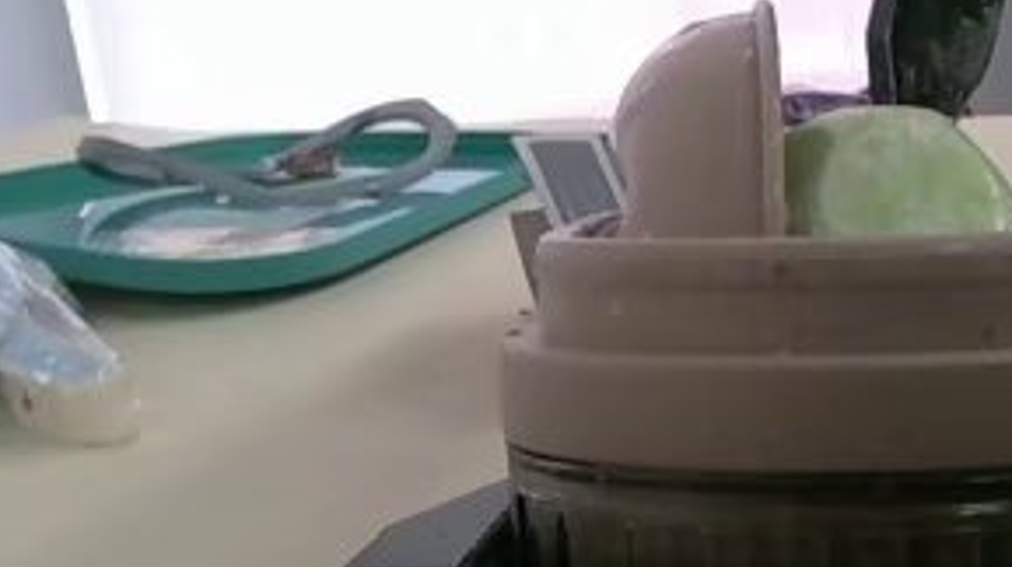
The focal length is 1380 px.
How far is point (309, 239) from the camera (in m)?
0.476
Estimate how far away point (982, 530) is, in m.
0.072
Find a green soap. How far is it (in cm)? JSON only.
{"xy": [866, 169], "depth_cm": 8.8}
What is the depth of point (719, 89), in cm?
8.5
